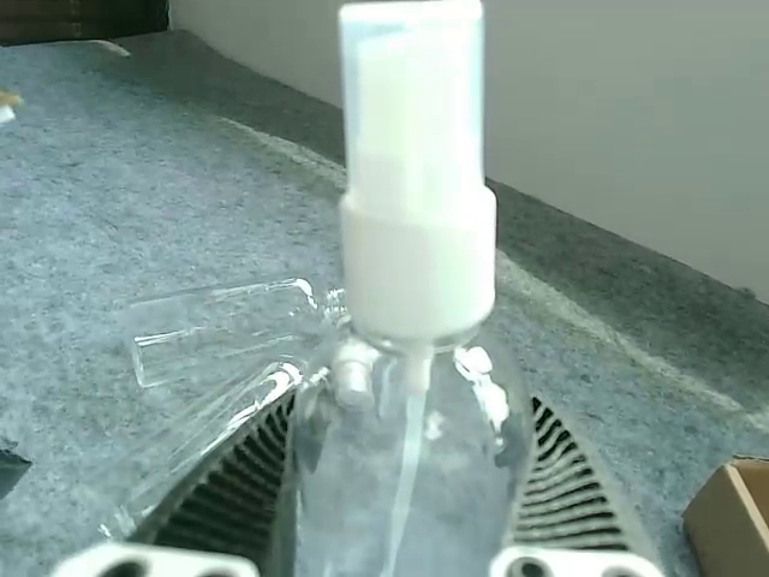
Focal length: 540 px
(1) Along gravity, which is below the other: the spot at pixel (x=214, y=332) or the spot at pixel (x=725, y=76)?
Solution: spot at pixel (x=214, y=332)
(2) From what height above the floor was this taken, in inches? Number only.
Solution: 8.2
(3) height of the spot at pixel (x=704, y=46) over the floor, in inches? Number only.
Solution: 5.9
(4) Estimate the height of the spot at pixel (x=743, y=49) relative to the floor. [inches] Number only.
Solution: 6.1
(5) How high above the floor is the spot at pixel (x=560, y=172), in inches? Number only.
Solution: 1.2
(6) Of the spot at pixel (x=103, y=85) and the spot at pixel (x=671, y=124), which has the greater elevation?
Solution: spot at pixel (x=671, y=124)
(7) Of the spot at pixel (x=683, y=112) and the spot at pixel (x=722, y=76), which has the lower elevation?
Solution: spot at pixel (x=683, y=112)
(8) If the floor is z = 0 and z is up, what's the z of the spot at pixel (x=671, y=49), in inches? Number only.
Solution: 5.6
